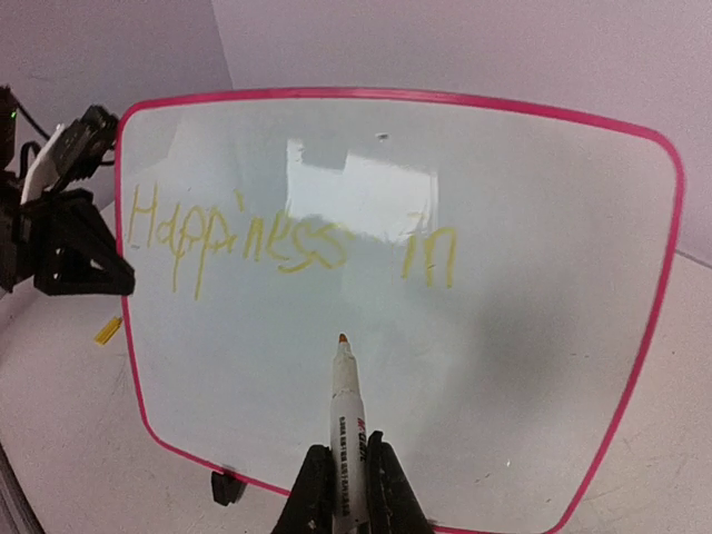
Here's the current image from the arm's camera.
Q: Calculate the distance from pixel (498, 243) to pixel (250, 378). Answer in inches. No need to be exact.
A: ~7 in
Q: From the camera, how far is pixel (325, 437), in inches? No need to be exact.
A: ~9 in
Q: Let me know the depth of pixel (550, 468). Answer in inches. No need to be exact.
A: ~8 in
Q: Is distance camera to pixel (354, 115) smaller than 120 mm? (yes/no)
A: No
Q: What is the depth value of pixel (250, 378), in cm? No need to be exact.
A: ~24 cm
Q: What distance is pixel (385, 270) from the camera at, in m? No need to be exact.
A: ~0.20 m
